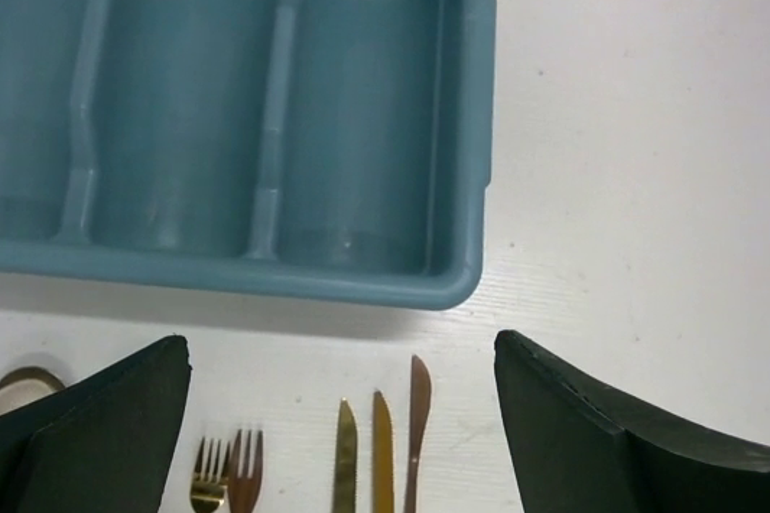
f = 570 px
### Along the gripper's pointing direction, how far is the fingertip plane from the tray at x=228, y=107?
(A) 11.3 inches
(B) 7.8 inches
(A)

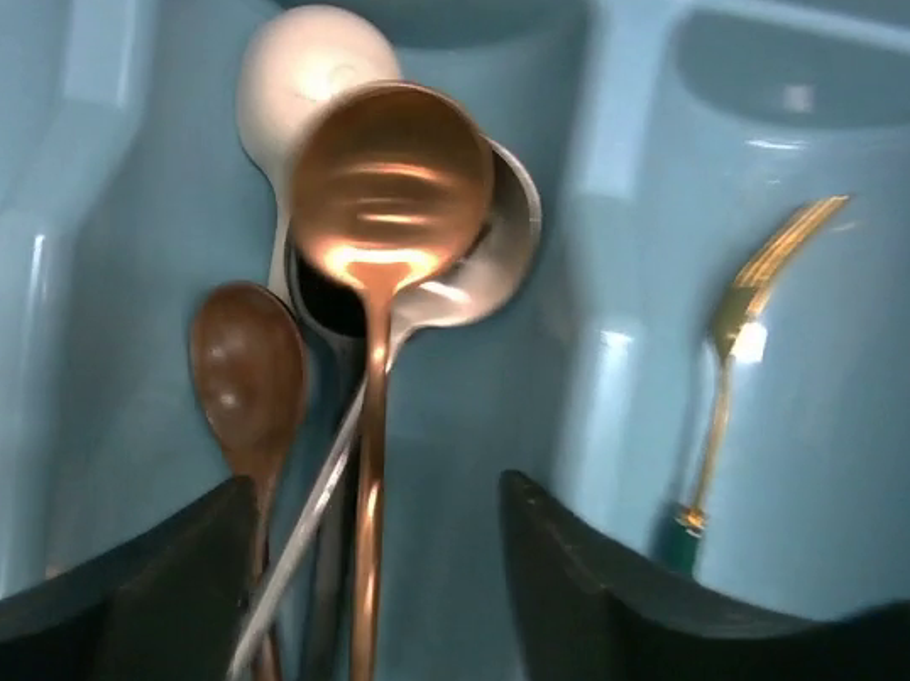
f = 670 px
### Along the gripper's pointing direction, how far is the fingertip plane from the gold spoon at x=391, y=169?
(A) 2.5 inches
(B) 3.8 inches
(A)

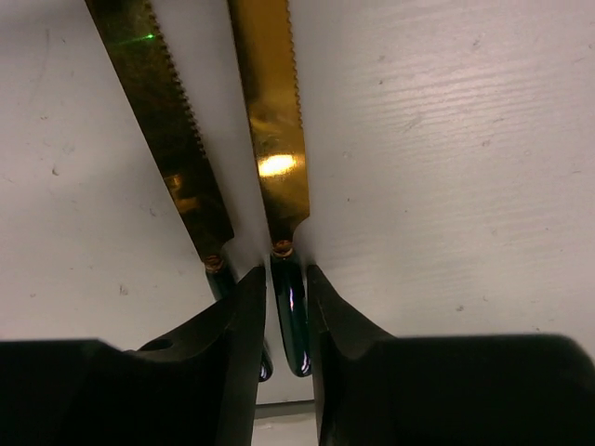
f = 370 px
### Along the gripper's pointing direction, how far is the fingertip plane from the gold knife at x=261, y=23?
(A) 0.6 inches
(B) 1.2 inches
(A)

